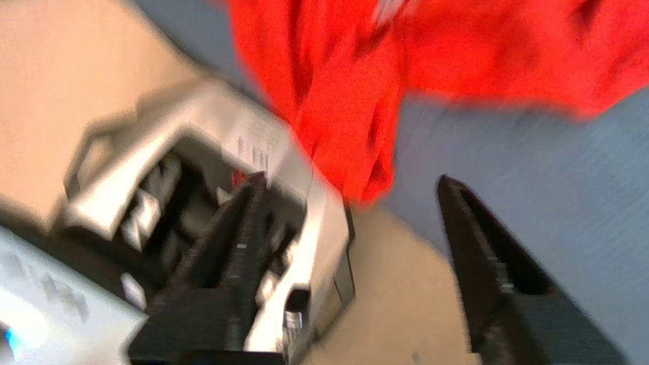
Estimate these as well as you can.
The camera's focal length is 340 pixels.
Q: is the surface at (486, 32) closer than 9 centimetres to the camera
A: No
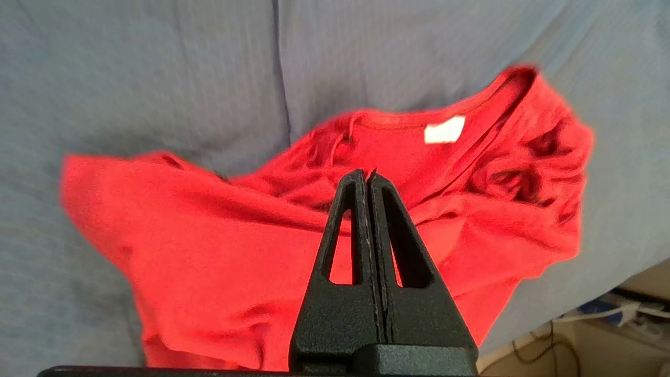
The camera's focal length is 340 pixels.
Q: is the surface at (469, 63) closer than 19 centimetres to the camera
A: No
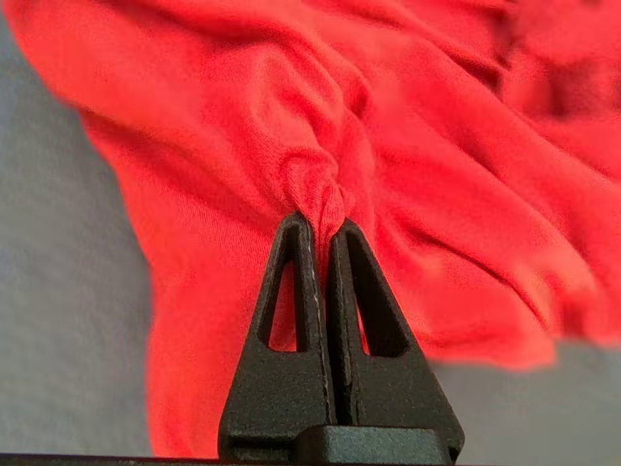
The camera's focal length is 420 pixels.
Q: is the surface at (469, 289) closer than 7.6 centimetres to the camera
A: No
